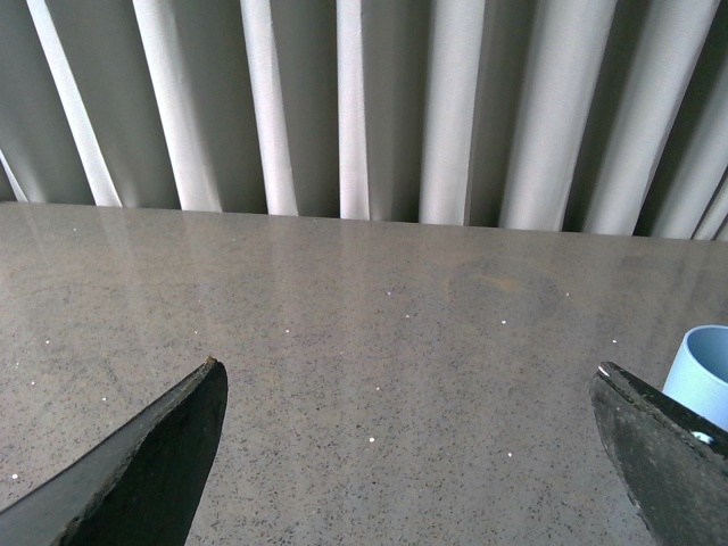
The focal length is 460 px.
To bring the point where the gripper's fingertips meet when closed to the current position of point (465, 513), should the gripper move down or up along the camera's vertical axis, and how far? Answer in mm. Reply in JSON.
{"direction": "down", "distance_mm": 146}

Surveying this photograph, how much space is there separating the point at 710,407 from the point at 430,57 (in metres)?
0.509

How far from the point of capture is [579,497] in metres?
0.333

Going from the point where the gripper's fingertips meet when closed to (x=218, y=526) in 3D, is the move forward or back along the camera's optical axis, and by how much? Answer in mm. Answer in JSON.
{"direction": "forward", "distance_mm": 210}

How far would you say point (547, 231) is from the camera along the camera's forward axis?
721mm

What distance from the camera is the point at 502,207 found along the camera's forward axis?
2.400ft

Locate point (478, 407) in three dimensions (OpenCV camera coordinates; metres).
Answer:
(0.103, 0.115, 0.404)

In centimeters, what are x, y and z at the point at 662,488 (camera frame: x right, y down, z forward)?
(5.3, 3.7, 7.9)

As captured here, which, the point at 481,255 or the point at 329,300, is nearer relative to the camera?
the point at 329,300

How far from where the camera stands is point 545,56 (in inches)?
22.71

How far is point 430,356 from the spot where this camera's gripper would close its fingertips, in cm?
37.0

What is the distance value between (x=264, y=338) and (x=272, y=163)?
0.326 m

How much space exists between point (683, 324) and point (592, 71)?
1.082 ft

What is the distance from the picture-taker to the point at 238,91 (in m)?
0.676

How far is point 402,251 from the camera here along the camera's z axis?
65.7cm

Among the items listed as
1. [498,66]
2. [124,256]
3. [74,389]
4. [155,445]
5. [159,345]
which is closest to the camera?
[155,445]

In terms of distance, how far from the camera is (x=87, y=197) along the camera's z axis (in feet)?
2.668

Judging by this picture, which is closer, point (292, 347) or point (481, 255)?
point (292, 347)

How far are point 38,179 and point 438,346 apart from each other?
0.749 metres

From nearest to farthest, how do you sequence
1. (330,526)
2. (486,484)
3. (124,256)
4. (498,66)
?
1. (330,526)
2. (486,484)
3. (498,66)
4. (124,256)

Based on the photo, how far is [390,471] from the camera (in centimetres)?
34.9

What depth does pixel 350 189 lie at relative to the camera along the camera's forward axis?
2.337 feet

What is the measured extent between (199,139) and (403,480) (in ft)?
1.858

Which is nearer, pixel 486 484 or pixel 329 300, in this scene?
pixel 486 484

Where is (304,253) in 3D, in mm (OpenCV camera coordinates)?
(-84, -38, 652)

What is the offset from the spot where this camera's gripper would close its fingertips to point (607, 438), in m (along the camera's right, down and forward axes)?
(0.042, 0.012, -0.008)

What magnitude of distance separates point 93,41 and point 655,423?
30.88 inches
